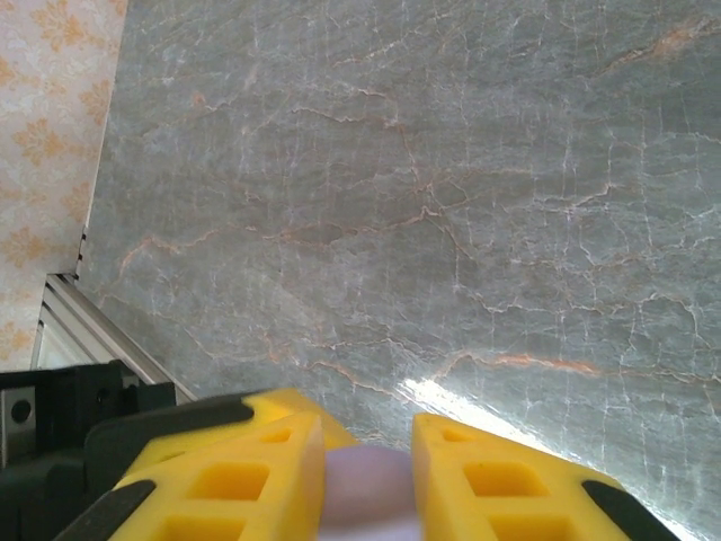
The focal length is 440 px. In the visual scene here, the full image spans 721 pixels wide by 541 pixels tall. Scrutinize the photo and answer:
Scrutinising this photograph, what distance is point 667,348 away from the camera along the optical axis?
0.699 feet

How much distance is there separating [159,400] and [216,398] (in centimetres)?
5.3

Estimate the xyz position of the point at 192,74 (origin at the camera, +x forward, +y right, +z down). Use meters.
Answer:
(0.429, -0.170, -0.188)

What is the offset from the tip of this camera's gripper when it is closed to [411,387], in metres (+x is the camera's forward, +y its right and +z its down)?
(0.199, 0.031, 0.045)

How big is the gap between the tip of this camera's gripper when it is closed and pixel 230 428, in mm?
40

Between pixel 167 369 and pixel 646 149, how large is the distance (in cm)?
45.0

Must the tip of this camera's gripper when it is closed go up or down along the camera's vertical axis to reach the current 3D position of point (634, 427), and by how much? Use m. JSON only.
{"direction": "down", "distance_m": 0.046}

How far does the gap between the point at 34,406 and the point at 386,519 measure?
0.103m

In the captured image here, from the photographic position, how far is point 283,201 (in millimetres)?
359

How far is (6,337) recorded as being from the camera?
0.612m

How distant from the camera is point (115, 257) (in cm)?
51.5

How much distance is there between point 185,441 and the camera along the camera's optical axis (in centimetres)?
10.9

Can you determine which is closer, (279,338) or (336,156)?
(336,156)

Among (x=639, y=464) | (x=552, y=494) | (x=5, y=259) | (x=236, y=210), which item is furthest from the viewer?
(x=5, y=259)

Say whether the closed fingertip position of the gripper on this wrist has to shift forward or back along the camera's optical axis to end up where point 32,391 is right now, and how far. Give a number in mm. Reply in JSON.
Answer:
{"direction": "forward", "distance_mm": 28}

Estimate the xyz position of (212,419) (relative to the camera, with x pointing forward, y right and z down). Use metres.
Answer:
(0.111, -0.039, 0.039)

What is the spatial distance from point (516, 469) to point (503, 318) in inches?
7.77

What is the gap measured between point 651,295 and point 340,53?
0.260 metres

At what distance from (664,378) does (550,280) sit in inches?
2.79

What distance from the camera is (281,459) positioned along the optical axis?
0.229 feet

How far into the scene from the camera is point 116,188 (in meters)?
0.513

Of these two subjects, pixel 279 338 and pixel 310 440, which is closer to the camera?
pixel 310 440

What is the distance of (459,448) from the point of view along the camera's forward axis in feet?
0.239

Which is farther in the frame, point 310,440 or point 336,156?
point 336,156

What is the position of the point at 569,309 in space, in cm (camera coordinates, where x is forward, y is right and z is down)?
(23.8, 11.1, 2.3)

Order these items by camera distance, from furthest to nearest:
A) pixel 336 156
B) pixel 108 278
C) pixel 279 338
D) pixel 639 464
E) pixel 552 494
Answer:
pixel 108 278, pixel 279 338, pixel 336 156, pixel 639 464, pixel 552 494

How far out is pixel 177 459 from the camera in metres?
0.070
